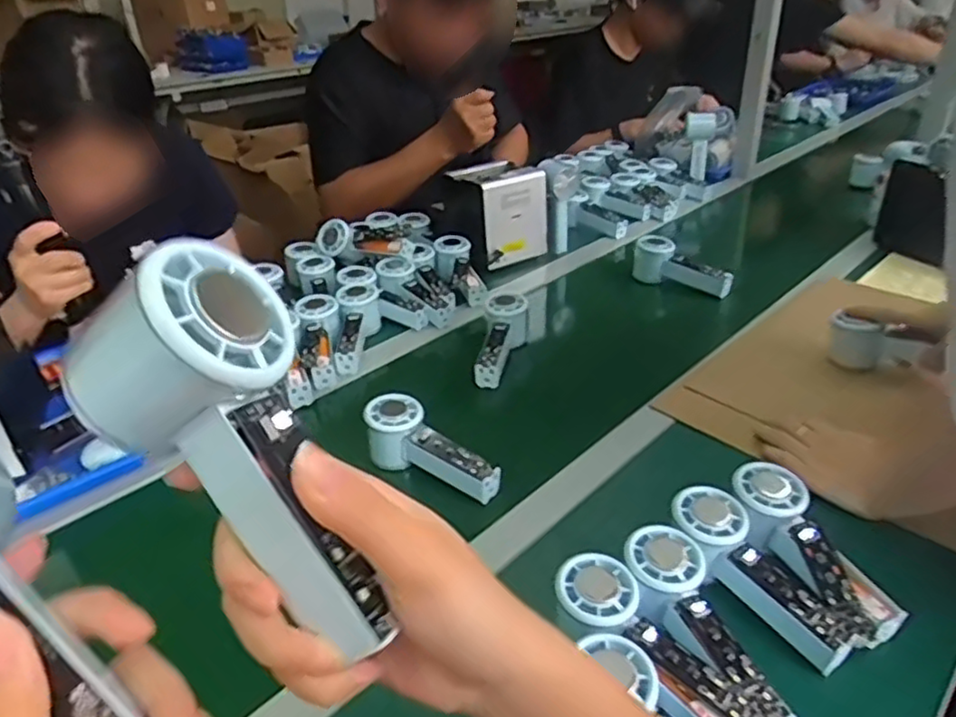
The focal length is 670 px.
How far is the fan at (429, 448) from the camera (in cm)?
67.1
